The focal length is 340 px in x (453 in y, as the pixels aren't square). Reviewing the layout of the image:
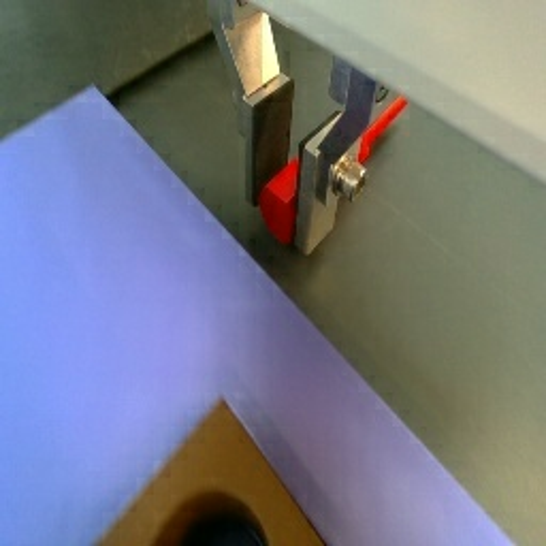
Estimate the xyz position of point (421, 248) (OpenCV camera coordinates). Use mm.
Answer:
(72, -9, 155)

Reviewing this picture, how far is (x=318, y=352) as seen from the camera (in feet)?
0.24

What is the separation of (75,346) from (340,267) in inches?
4.26

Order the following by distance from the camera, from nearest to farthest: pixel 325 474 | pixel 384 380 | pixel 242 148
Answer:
pixel 325 474 → pixel 384 380 → pixel 242 148

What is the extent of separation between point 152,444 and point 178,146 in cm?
14.9

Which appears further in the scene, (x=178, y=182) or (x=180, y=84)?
(x=180, y=84)

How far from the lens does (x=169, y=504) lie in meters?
0.05

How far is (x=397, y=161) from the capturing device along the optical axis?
181 millimetres

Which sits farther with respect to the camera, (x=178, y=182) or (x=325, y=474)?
(x=178, y=182)

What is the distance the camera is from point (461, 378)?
0.417ft

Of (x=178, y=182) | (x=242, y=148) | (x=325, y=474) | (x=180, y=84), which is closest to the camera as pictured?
(x=325, y=474)

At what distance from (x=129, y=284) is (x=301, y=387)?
45 mm

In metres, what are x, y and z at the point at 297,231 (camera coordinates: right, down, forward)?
(0.013, -0.014, 0.142)

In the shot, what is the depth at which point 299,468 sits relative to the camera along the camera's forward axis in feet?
0.21

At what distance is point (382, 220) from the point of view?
162 mm

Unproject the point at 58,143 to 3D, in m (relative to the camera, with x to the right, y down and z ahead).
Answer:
(-0.066, -0.031, 0.105)

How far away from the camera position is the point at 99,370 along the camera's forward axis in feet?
0.24

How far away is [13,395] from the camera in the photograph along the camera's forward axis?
7.0cm

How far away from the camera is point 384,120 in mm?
176

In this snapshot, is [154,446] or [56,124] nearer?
[154,446]

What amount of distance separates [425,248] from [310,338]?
10.4cm

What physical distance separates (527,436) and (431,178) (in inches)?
3.94
